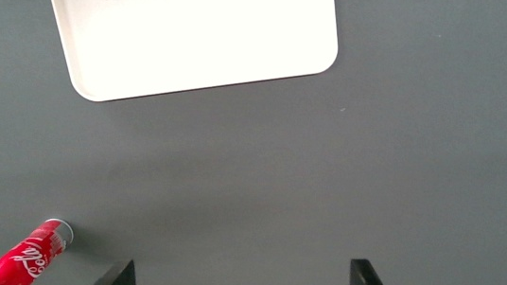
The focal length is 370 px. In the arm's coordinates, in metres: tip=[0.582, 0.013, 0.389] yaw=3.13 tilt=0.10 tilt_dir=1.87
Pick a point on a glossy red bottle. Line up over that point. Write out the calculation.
Glossy red bottle: pixel (16, 270)
Going straight down, the gripper lands at: (247, 117)
Gap right in the image ≈ -0.284 m
Gap up in the image ≈ -0.158 m
Image right, in the arm's axes = (cos(yaw), sin(yaw)) = (cos(3.13), sin(3.13)) = (-1.000, 0.012)
Image up, in the arm's axes = (-sin(yaw), cos(yaw)) = (-0.012, -1.000)
Move = gap right × image right + gap up × image up = -0.284 × (-1.000, 0.012) + (-0.158) × (-0.012, -1.000) = (0.286, 0.155) m
New position = tip + move = (0.582, 0.013) + (0.286, 0.155) = (0.868, 0.168) m
Distance to move = √(0.286² + 0.155²) = 0.325 m
Lined up to begin with (within 0.02 m)? 0.325 ≥ 0.02, so no
